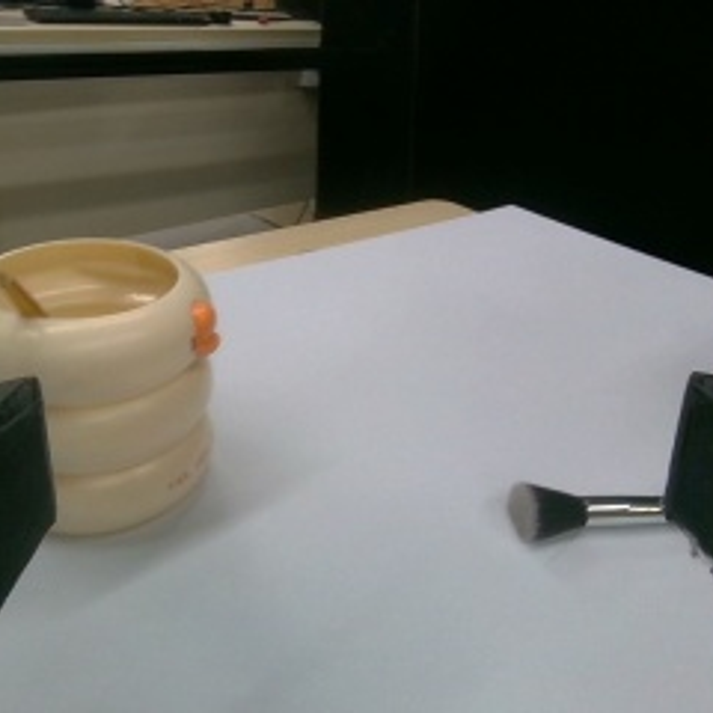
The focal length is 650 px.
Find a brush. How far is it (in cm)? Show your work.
Position in the image: (551, 512)
Opposite edges: (508, 510), (646, 525)
Apparent size = √((646 − 508)² + (525 − 510)²) = 139 px
True size ≈ 6.5 cm
Distance = focal length × true size ÷ apparent size = 650 × 6.5 ÷ 139 = 30.4 cm
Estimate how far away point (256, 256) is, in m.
0.60
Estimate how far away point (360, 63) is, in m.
1.41
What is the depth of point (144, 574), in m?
0.25
